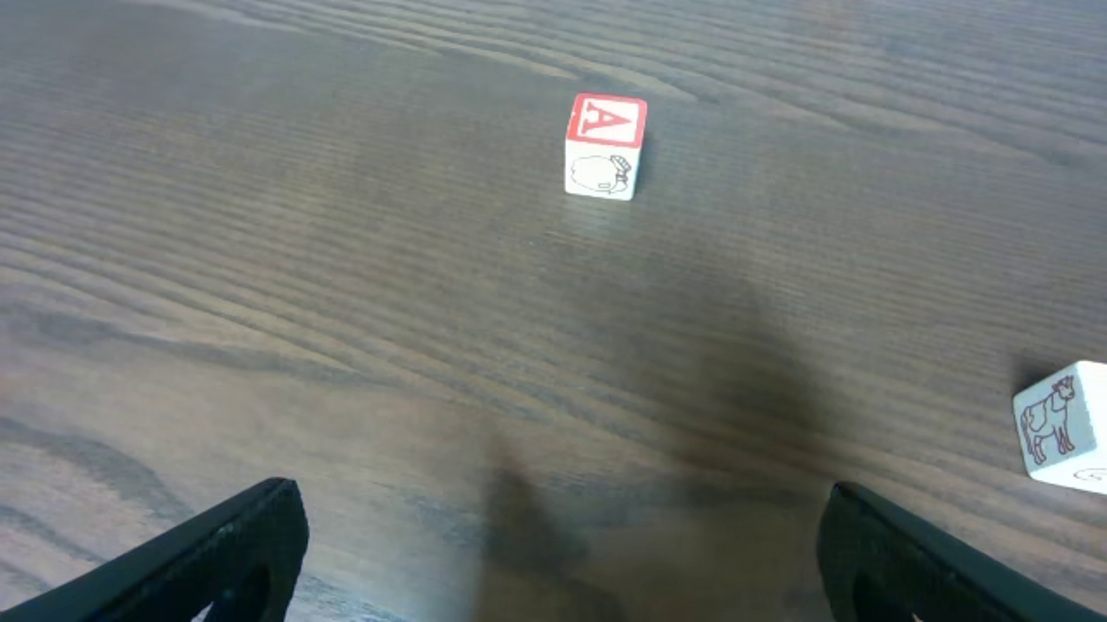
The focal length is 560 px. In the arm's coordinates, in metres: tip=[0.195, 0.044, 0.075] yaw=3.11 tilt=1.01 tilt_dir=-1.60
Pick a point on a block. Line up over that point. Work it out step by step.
Block: at (606, 135)
Spot straight below the gripper: (555, 575)
Gap right in the image ≈ 0.019 m
Gap up in the image ≈ 0.158 m
Image right, in the arm's axes = (cos(yaw), sin(yaw)) = (cos(3.11), sin(3.11)) = (-1.000, 0.032)
Image up, in the arm's axes = (-sin(yaw), cos(yaw)) = (-0.032, -1.000)
Move = gap right · image right + gap up · image up = 0.019 · (-1.000, 0.032) + 0.158 · (-0.032, -1.000) = (-0.024, -0.157) m
Goal = tip + move = (0.195, 0.044) + (-0.024, -0.157) = (0.171, -0.113) m
Length of the move = √((-0.024)² + (-0.157)²) = 0.159 m
Already lined up (within 0.02 m)? 0.159 ≥ 0.02, so no
